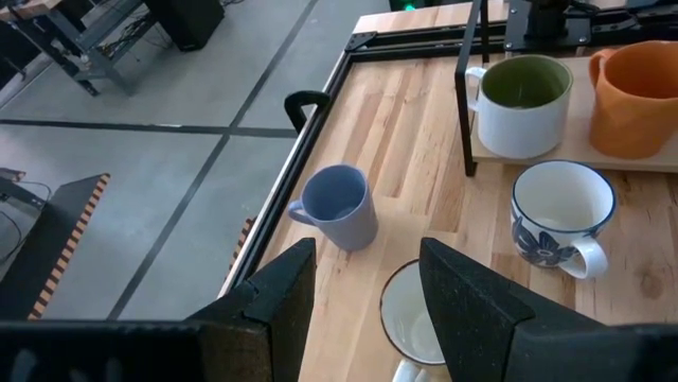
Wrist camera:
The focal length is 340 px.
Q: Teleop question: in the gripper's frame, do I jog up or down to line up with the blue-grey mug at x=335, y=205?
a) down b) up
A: a
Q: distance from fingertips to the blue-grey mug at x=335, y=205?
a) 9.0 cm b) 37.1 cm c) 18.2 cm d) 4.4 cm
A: b
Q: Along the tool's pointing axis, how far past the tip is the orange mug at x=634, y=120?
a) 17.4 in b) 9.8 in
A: b
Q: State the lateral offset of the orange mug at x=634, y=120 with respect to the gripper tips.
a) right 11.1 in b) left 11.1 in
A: a
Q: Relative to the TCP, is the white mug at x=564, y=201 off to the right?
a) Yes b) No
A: a
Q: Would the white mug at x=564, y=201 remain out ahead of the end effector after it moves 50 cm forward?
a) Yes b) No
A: b
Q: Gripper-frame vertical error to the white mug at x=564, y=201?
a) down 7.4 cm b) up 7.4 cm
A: a
